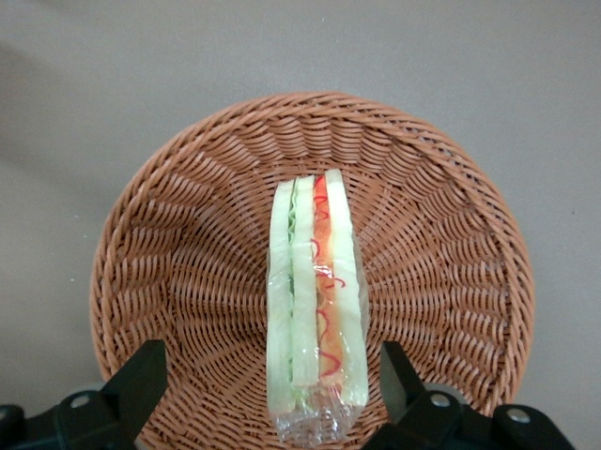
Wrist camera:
> How do I get my jaws over to the wedge-shaped sandwich @ (x=315, y=309)? Need all three directions. (Unit: cm)
right by 1.8 centimetres, up by 1.2 centimetres, forward by 1.3 centimetres
